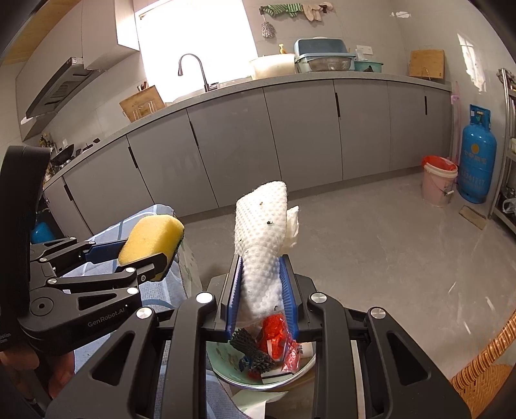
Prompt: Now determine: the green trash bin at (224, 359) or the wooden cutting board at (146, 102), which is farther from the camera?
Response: The wooden cutting board

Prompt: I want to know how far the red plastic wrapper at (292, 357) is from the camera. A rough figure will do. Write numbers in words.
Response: Twenty-seven centimetres

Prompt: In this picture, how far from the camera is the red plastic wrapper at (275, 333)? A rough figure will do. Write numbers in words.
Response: Thirty-three centimetres

